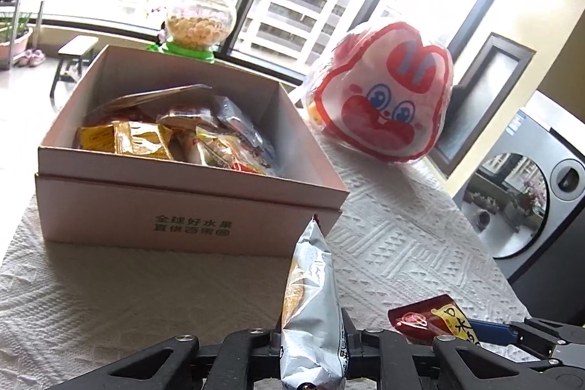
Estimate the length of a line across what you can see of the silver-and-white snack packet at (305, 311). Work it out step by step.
True span ≈ 1.9 cm
Edges: (283, 311), (341, 312)
Span in the image = √((341 - 283)² + (312 - 311)²) = 58 px
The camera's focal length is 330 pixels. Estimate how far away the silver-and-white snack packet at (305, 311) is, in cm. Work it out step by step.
Depth = focal length × true span / span in the image = 330 × 1.9 / 58 = 10.8 cm
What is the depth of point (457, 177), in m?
1.72
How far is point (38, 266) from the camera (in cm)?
14.1
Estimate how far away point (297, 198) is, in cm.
20.6
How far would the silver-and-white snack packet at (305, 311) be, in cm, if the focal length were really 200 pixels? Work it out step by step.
Depth = focal length × true span / span in the image = 200 × 1.9 / 58 = 6.6 cm
